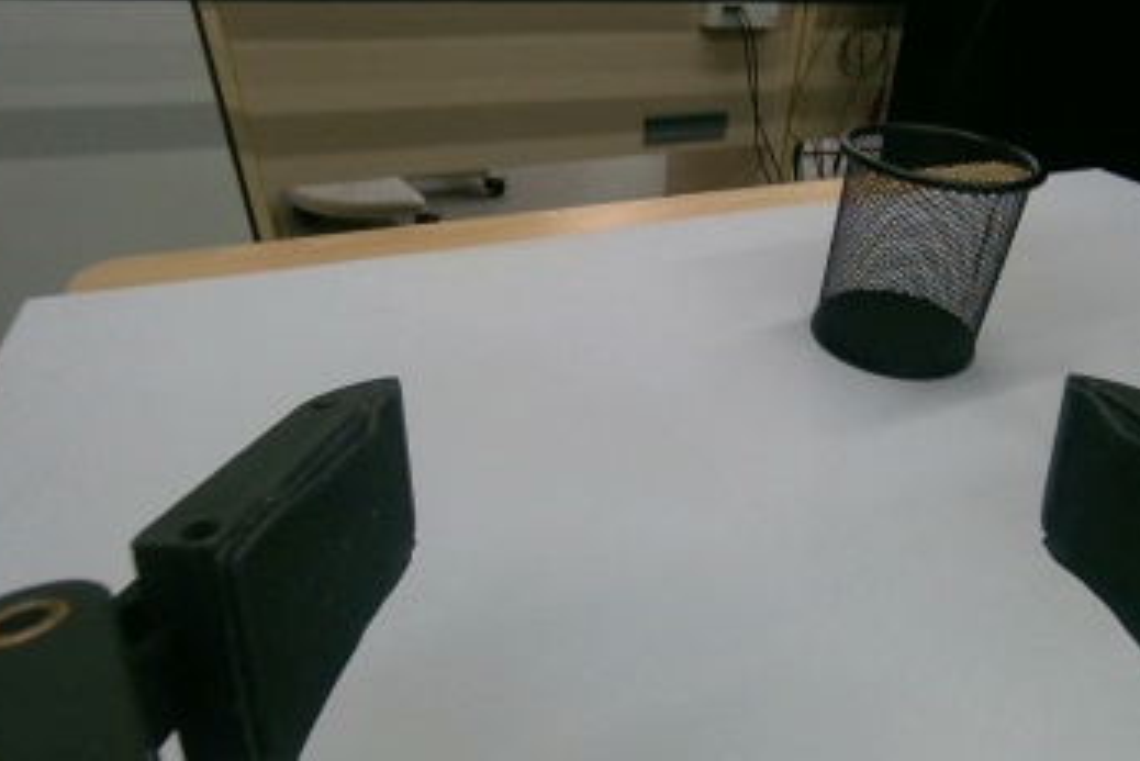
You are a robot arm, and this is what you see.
What is the longest measurement of the cup?
Answer: I'd put the cup at 12.5 cm.
Could you estimate how far the cup is from the camera?
Answer: Close to 28.9 cm.
Quick check: width of the cup?
Answer: Approximately 7.1 cm.
